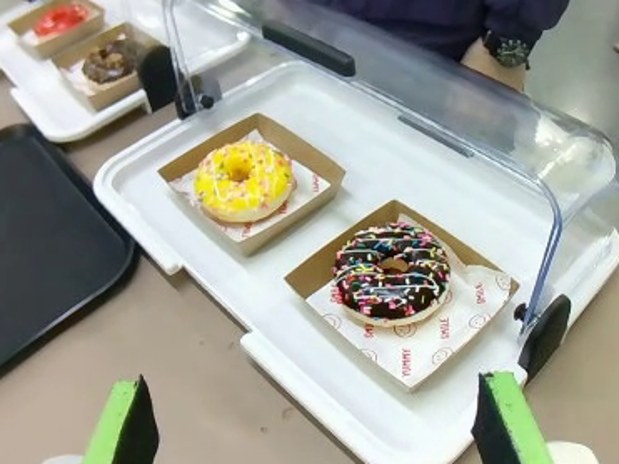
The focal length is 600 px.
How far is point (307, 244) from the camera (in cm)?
54.3
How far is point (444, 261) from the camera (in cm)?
47.6
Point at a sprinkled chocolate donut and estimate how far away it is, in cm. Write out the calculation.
Position in the image: (391, 271)
Edge pixels: (334, 272), (449, 272)
Size in the image = 449 − 334 = 115 px
True size ≈ 9.1 cm
Depth = focal length × true size ÷ size in the image = 600 × 9.1 ÷ 115 = 47.5 cm
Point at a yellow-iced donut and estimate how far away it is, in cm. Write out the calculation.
Position in the image: (246, 182)
Edge pixels: (195, 192), (292, 172)
Size in the image = √((292 − 195)² + (192 − 172)²) = 99 px
True size ≈ 9.4 cm
Depth = focal length × true size ÷ size in the image = 600 × 9.4 ÷ 99 = 57.0 cm
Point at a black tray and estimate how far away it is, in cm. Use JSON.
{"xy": [2, 246], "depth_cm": 55.9}
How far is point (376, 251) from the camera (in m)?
0.482
